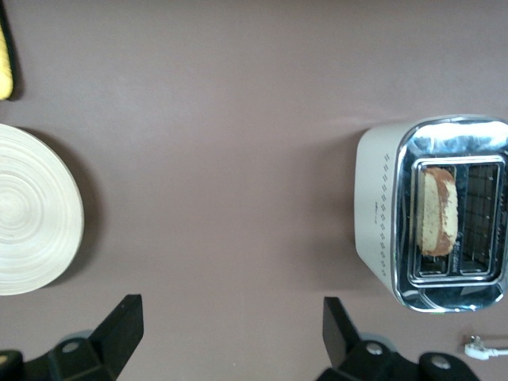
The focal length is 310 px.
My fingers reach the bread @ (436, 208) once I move 22.0 cm to the right, 1.9 cm up and 18.8 cm forward.
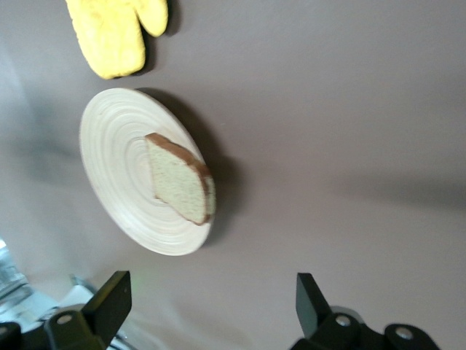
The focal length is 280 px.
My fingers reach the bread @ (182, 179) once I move 6.0 cm to the left, 2.9 cm up and 23.4 cm forward.
